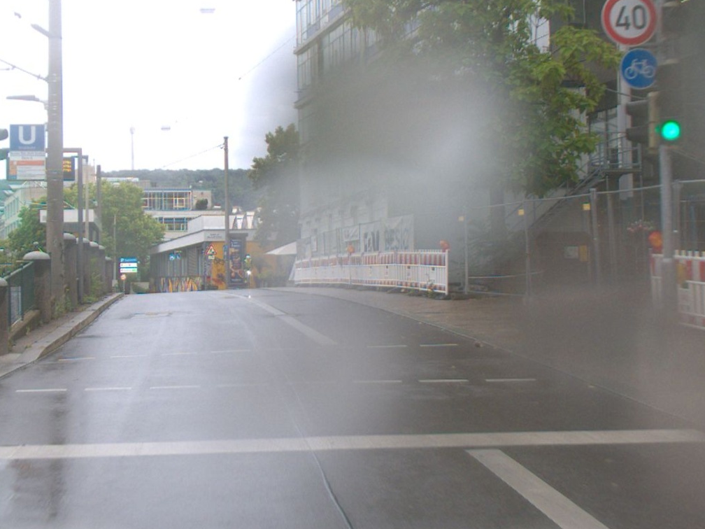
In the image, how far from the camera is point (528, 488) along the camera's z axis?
6977mm

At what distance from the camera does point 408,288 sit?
98.9 ft

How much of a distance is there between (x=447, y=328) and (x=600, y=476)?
417 inches

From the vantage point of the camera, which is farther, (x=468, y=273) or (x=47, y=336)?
(x=468, y=273)

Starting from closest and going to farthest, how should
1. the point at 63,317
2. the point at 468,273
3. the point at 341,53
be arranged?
1. the point at 63,317
2. the point at 468,273
3. the point at 341,53

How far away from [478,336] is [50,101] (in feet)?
36.8

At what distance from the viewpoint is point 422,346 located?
15158mm

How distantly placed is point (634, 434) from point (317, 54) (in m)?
63.7

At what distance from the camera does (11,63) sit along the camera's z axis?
22792 mm

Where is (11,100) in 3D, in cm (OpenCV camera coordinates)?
(-706, -324, 2286)

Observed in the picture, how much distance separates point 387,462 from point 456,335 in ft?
29.5

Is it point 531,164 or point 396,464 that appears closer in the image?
point 396,464

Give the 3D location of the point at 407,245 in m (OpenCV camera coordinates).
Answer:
(1.46, -0.48, 30.46)

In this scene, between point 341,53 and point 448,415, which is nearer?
point 448,415

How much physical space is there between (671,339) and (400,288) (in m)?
16.0

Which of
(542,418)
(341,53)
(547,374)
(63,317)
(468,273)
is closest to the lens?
(542,418)

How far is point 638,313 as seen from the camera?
18.5 metres

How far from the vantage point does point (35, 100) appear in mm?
22823

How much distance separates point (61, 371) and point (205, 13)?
29257 millimetres

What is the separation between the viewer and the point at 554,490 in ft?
22.9

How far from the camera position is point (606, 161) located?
108 ft

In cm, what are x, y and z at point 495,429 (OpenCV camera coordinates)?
(112, 124, 908)

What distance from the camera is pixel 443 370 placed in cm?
1259
